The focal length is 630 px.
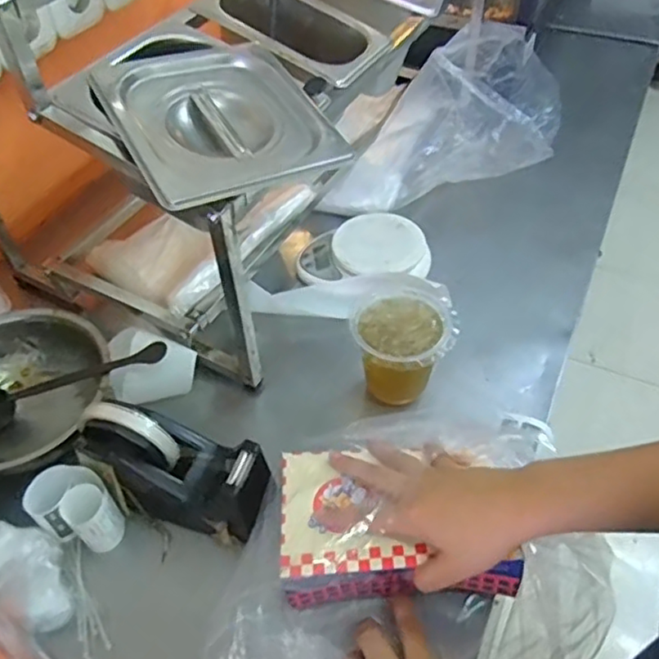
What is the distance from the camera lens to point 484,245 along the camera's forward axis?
2.525 ft

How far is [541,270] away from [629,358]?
43.21 inches

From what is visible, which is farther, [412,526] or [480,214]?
[480,214]

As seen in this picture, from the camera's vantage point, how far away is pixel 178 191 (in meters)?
0.449

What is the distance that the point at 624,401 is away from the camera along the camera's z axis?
1.580 m

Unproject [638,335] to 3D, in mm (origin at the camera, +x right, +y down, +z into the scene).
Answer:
(862, 17, 1746)

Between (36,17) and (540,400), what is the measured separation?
2.112 ft

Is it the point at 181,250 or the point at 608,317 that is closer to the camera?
the point at 181,250

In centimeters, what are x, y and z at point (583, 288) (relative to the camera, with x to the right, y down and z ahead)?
(29.5, -4.8, 73.0)

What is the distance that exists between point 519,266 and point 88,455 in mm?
523

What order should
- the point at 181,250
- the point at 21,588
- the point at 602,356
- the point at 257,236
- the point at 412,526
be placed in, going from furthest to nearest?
the point at 602,356, the point at 181,250, the point at 257,236, the point at 21,588, the point at 412,526

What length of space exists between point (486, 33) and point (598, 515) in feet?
2.195

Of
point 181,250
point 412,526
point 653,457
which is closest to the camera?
point 653,457

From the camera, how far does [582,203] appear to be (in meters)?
0.818

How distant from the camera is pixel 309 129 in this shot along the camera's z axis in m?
0.523

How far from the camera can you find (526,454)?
473 mm

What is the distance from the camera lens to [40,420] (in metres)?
0.625

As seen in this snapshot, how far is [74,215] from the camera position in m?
1.045

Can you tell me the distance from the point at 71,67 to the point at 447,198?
49.9 cm

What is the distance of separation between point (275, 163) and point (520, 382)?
330 mm

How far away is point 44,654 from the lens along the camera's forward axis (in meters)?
0.469

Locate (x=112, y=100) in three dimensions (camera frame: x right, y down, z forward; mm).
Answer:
(-172, -181, 498)

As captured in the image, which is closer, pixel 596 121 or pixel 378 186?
pixel 378 186
